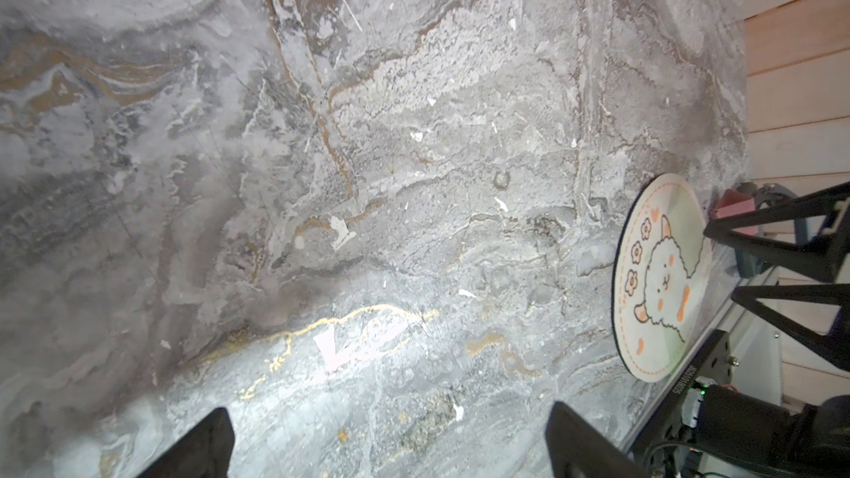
gripper to the coaster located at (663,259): go left or go right?
right
What is the depth value of the coaster? In cm, please.
28.8
